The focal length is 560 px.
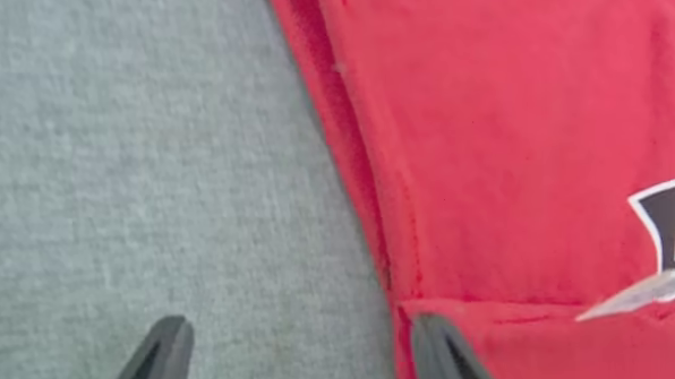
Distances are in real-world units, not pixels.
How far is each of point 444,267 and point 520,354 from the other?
0.03 meters

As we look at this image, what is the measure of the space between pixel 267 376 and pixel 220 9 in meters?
0.10

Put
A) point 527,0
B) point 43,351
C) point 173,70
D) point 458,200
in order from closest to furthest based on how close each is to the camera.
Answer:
1. point 43,351
2. point 173,70
3. point 458,200
4. point 527,0

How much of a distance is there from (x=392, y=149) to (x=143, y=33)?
74mm

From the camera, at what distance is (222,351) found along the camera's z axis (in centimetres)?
13.0

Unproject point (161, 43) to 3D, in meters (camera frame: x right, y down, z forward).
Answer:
(-0.047, -0.039, 0.150)

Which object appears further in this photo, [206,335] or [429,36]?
[429,36]

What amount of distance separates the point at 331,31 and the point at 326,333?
0.281 ft

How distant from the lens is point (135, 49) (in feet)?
0.48

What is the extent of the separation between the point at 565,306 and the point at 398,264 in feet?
0.19

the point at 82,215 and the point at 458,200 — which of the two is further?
the point at 458,200

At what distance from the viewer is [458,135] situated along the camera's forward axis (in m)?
0.18

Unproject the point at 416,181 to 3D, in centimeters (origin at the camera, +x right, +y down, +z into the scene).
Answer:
(2.3, -0.2, 16.8)

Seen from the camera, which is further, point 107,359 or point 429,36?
point 429,36

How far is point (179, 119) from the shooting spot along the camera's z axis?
14.4cm

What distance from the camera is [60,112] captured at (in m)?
0.13

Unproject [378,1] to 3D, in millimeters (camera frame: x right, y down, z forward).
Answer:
(13, -59, 186)

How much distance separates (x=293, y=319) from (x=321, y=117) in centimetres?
5.9

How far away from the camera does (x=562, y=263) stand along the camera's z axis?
185 millimetres

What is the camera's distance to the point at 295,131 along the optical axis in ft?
0.52

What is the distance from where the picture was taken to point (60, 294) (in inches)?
4.62

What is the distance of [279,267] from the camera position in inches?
5.62

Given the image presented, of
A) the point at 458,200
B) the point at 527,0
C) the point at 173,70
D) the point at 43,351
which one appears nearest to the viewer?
the point at 43,351
